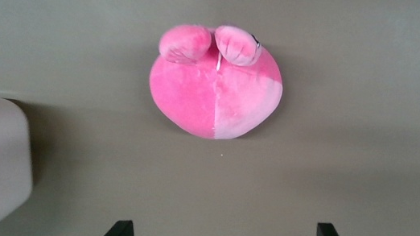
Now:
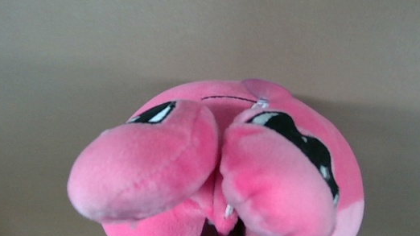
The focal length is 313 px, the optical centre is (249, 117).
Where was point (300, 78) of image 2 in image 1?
[250, 26]
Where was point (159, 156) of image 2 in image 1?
[185, 29]
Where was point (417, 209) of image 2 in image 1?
[321, 99]
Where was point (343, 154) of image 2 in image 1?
[265, 53]
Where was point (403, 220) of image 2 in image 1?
[314, 106]
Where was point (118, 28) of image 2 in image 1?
[149, 3]
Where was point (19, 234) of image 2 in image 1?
[94, 129]
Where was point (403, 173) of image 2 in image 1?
[311, 78]
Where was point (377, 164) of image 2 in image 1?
[297, 73]
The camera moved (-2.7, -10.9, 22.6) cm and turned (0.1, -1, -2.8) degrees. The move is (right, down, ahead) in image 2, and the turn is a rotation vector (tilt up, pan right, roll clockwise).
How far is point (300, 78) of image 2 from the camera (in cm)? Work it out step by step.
Match in image 1: (250, 26)
Lens distortion: small
With the camera's turn undone = (250, 26) rotated by (-0.1, 1, 2.8) degrees = (260, 27)
Disparity in y = 27 - 78 = -51 px
Pixels from centre = 27 - 117 = -90 px
Depth = (focal length * move down - pixels from centre * move ahead) / disparity = (313 * (-10.9) - (-90) * 22.6) / (-51) = (-3411.7 - (-2034)) / (-51) = -1377.7 / (-51) = 27.0 cm
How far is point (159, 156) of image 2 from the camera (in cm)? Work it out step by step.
Match in image 1: (185, 29)
Lens distortion: small
With the camera's turn undone = (185, 29) rotated by (-0.1, 1, 2.8) degrees = (195, 27)
Disparity in y = 27 - 156 = -129 px
Pixels from centre = 27 - 117 = -90 px
Depth = (focal length * move down - pixels from centre * move ahead) / disparity = (313 * (-10.9) - (-90) * 22.6) / (-129) = (-3411.7 - (-2034)) / (-129) = -1377.7 / (-129) = 10.7 cm
